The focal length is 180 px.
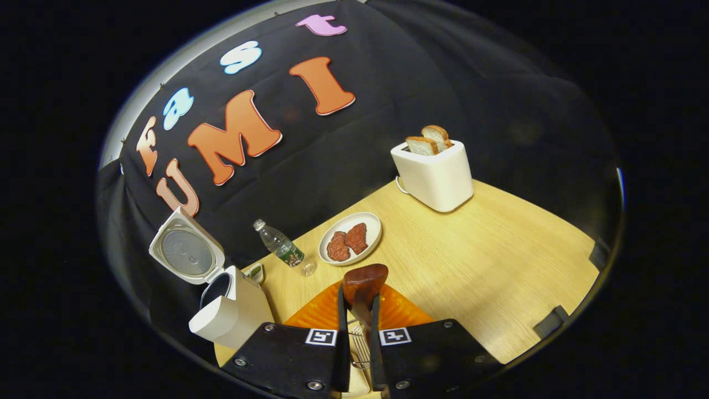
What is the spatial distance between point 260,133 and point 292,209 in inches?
14.77

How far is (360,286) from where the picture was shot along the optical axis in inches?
3.68

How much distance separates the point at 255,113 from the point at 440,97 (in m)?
0.78

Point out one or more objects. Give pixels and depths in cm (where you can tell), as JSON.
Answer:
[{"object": "white toaster", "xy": [435, 174], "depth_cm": 32.9}, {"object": "water bottle", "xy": [282, 250]}, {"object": "wire chopstick holder", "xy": [359, 346]}, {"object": "rice cooker", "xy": [230, 316]}, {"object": "wooden spoon", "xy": [363, 280], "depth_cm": 9.5}, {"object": "wooden table", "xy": [487, 266], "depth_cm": 22.5}]

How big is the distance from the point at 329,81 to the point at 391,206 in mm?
578

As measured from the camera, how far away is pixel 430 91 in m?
0.58

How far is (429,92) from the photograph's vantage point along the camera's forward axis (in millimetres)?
581

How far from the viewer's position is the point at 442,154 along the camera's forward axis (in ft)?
1.02

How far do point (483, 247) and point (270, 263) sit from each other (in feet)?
2.33

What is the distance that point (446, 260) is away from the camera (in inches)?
11.32

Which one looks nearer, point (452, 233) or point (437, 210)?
point (452, 233)

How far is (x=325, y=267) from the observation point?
449mm

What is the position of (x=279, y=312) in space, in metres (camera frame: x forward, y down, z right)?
(0.356, 0.332, -0.210)

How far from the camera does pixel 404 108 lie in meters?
0.61

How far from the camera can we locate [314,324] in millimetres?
70

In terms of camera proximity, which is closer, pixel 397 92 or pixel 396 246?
pixel 396 246

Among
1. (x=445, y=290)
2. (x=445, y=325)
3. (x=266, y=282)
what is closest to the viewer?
(x=445, y=325)

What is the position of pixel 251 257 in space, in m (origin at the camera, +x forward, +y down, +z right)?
(0.765, 0.323, -0.551)
